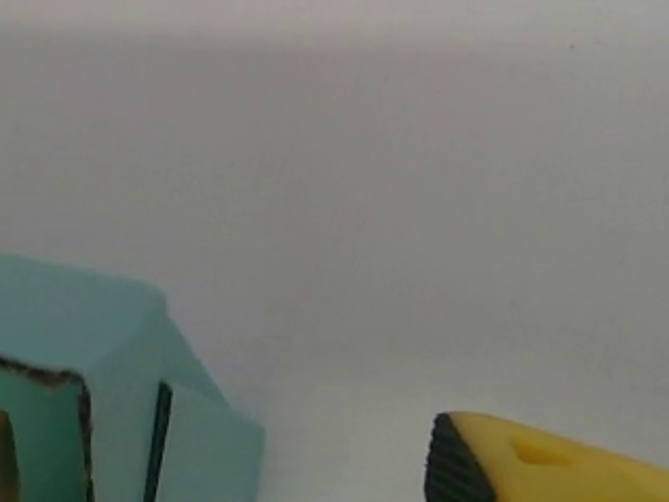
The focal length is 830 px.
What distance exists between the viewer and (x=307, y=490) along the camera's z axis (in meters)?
0.213

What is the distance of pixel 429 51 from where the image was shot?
0.240 metres

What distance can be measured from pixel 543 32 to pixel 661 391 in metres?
0.101

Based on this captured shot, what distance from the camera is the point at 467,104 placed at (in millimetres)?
236

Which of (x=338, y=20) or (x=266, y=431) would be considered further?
(x=338, y=20)

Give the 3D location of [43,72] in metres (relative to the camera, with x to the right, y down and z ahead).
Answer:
(-0.090, -0.055, 0.244)

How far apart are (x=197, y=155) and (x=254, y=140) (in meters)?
0.017

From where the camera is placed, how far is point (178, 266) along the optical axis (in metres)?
0.227

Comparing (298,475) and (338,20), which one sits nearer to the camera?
(298,475)

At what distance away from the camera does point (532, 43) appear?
0.240m

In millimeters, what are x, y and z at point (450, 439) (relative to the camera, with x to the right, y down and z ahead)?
(12, 19, 92)

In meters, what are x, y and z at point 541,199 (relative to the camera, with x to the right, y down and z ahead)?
(0.054, -0.014, 0.229)

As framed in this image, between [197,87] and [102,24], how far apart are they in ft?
0.130

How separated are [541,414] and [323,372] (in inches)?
2.10

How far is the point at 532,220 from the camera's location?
0.746 ft

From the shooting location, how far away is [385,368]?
21.9 cm

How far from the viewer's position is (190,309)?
8.82 inches

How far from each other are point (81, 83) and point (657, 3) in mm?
170

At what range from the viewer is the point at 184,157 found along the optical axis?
9.25 inches

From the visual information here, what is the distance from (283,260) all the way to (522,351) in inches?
2.54
